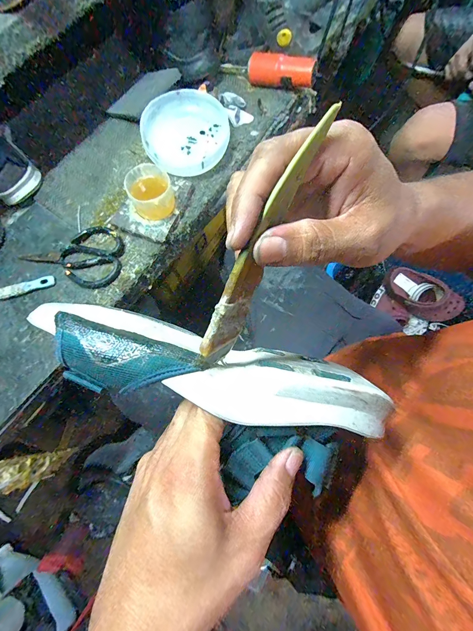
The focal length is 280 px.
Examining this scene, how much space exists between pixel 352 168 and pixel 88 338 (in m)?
0.17

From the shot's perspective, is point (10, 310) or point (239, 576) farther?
point (10, 310)

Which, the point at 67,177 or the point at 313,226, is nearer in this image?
the point at 313,226

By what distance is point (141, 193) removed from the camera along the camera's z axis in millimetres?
444

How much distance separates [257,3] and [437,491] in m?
0.74

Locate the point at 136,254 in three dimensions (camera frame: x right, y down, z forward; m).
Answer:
(-0.164, -0.099, 0.463)

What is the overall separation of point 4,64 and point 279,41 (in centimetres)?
46.1

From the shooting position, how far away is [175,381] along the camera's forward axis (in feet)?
0.56

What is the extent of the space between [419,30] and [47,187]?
942 millimetres

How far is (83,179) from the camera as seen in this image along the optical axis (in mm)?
495

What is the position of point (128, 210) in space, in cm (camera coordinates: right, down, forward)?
(-17.8, -17.3, 46.4)

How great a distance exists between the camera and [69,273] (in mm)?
460

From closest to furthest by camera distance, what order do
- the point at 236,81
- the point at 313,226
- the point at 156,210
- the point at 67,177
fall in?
1. the point at 313,226
2. the point at 156,210
3. the point at 67,177
4. the point at 236,81

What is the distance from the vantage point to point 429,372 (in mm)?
267

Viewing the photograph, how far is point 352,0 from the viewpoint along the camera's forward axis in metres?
0.50

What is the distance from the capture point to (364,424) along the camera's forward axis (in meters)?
0.18

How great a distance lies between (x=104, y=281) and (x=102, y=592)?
1.287 feet

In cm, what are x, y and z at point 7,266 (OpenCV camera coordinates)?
(-38.0, -8.2, 46.7)

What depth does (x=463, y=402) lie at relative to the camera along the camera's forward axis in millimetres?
217

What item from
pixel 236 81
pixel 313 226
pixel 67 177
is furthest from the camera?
pixel 236 81

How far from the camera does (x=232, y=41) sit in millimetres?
572

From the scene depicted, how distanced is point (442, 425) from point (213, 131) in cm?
54.3
